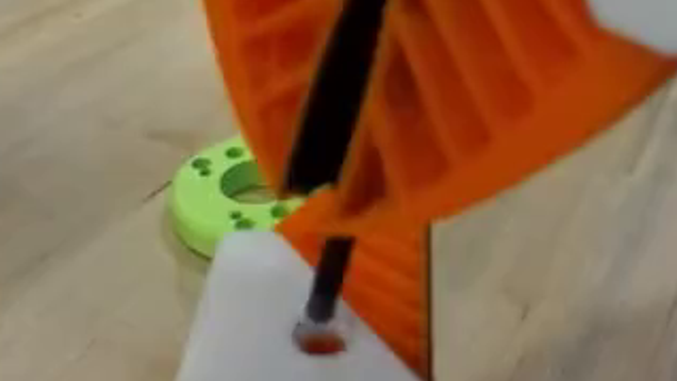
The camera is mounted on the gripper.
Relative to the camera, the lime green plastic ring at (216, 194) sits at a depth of 40cm.
